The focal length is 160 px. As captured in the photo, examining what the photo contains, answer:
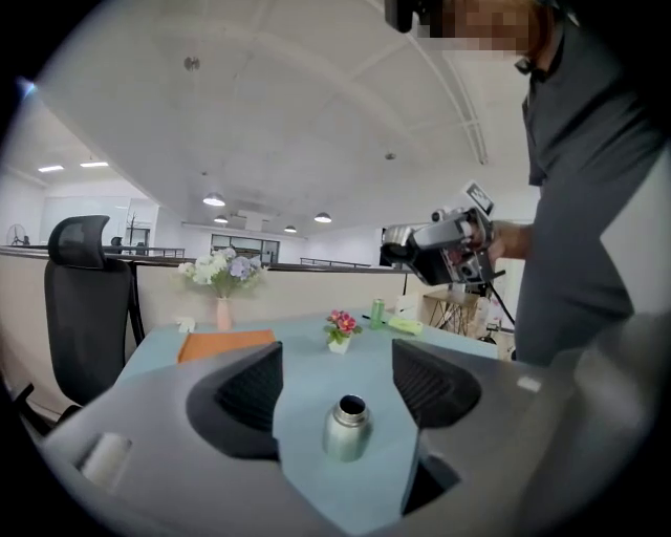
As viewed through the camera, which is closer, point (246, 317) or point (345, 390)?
point (345, 390)

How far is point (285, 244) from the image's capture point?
20.384ft

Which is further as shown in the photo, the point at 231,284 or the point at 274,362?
the point at 231,284

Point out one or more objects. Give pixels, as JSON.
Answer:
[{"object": "cup", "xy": [347, 428]}]

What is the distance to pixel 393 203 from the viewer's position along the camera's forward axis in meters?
4.019

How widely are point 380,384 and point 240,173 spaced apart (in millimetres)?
4835

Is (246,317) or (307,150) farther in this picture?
(307,150)

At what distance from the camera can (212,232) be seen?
521.1 centimetres

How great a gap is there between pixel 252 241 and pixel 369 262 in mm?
4703

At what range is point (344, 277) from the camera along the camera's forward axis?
956 mm

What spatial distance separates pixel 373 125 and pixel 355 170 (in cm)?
128.8

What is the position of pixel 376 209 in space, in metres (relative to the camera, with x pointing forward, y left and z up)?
(4.434, -1.180, 1.704)

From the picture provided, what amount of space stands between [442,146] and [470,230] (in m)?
3.578

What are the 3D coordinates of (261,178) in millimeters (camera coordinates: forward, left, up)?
(3698, 2034, 2376)

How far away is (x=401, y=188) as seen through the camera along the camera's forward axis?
367.7 centimetres

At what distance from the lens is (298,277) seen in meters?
0.770

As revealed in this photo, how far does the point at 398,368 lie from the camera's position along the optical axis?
8.0cm

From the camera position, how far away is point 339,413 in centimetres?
16.0
